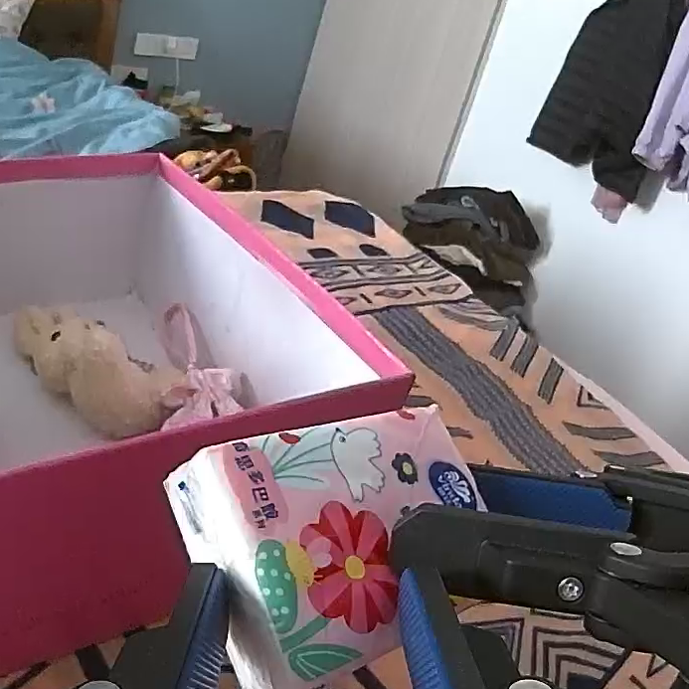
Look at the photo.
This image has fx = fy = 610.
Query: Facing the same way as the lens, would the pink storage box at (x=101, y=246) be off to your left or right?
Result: left
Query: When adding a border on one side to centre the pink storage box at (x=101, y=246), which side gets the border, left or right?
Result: left
